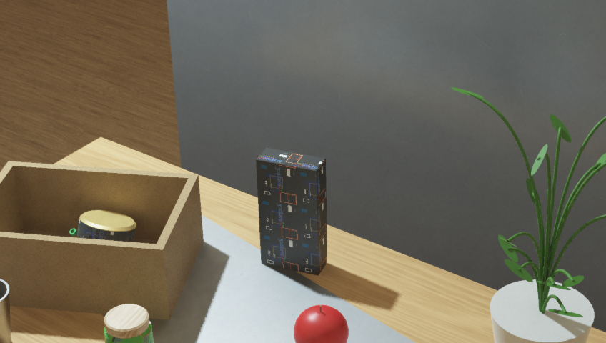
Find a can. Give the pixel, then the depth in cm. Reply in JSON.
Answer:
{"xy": [106, 226], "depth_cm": 179.9}

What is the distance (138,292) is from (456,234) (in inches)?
23.60

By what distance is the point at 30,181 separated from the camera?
1.882m

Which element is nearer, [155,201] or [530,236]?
[530,236]

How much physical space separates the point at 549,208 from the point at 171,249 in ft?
1.799

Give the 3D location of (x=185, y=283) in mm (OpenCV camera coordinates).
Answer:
(-173, 164, 1805)

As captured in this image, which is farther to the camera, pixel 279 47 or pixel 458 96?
pixel 279 47

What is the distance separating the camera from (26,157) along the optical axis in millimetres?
3875

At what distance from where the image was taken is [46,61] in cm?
447.0

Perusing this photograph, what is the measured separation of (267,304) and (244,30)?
59.6 cm

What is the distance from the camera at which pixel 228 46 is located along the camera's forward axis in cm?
219.7

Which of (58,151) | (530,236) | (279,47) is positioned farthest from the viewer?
(58,151)

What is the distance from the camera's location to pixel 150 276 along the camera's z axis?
5.566 ft

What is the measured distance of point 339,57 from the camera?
2048mm

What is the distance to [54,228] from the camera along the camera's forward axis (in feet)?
6.301

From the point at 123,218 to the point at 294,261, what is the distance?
26.8 centimetres

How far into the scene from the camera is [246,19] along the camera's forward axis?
2141 mm

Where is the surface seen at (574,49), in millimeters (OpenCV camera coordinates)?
(391, -175, 1767)
